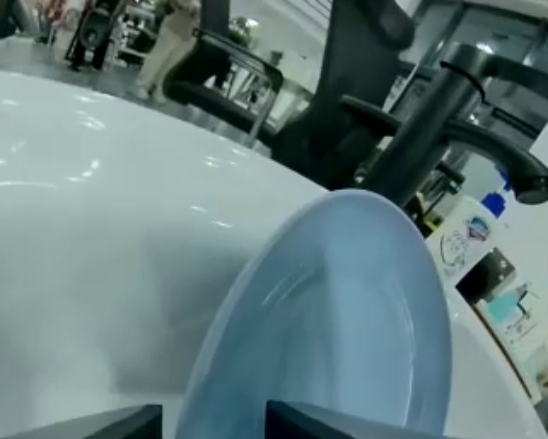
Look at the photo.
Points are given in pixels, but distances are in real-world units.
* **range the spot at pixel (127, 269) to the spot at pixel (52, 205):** 4.1 cm
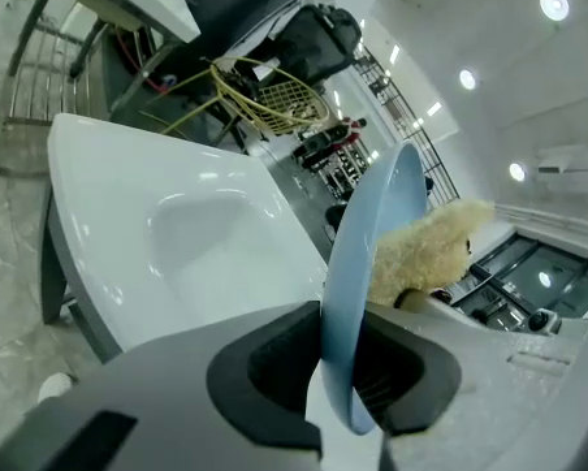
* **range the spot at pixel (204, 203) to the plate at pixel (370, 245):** 25.4 cm
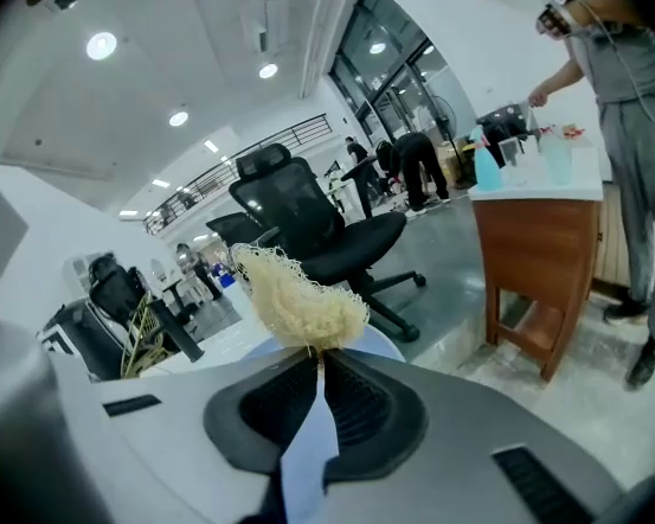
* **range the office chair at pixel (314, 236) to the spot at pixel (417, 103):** 369.6 cm
